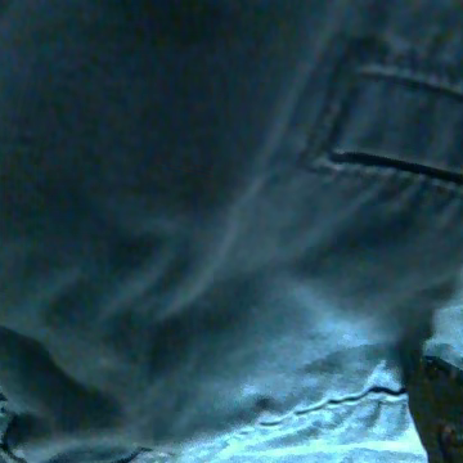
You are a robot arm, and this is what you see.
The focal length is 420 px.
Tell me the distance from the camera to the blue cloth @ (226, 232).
8.1 centimeters
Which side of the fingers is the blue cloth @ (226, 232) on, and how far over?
right by 0.3 centimeters
